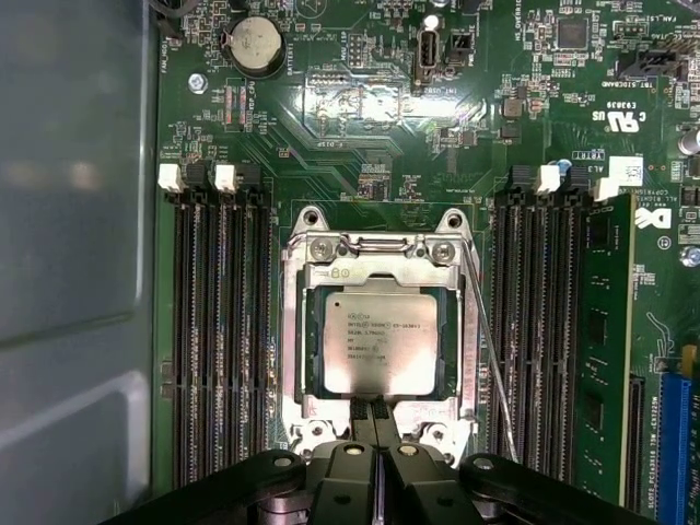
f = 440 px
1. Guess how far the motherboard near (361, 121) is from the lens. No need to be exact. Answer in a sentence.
The range from the camera to the motherboard near (361, 121) is 171 millimeters.
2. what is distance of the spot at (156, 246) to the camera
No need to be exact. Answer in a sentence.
The depth at the spot at (156, 246) is 172 millimeters.
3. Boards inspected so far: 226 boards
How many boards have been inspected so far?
226 boards
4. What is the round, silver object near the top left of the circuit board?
a coin cell battery
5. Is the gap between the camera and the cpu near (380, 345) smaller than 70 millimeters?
No
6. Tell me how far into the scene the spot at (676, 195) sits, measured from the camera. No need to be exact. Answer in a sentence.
From where the picture was taken, the spot at (676, 195) is about 169 millimeters away.
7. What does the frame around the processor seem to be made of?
metal
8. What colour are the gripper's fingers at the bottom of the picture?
The gripper's fingers are black.
